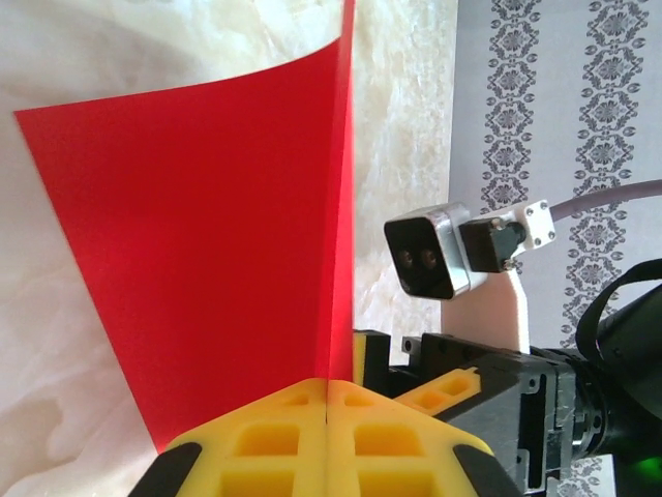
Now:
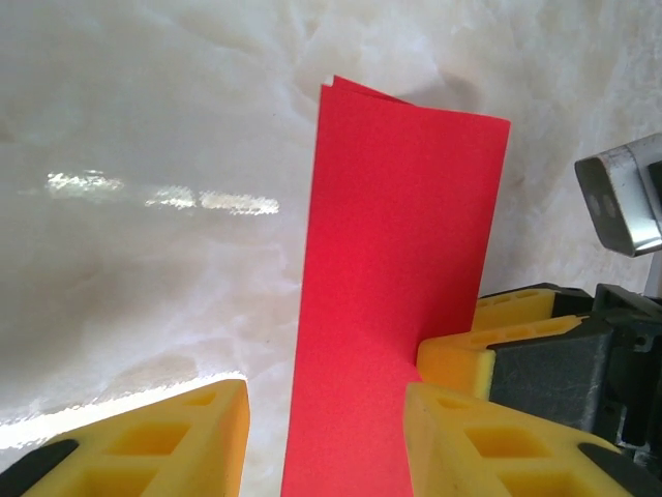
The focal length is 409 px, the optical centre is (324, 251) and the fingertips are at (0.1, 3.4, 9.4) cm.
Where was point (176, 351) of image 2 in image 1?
[38, 392]
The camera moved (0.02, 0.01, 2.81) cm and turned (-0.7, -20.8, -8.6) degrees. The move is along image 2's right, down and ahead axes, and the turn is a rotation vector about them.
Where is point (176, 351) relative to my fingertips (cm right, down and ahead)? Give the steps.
In image 1: (38, 392)
Lens distortion: too large to triangulate
Estimated depth: about 12.0 cm
Right of the camera = (x - centre x) * depth / focal length = (176 - 324) * 12.0 / 409 = -4.3 cm
Down from the camera = (y - centre y) * depth / focal length = (351 - 251) * 12.0 / 409 = 2.9 cm
Offset = (right, down, depth) - fingertips = (-4.3, 2.9, 12.0) - (0.1, 3.4, 9.4) = (-4.4, -0.5, 2.6) cm
Is that point where the fingertips would close? no
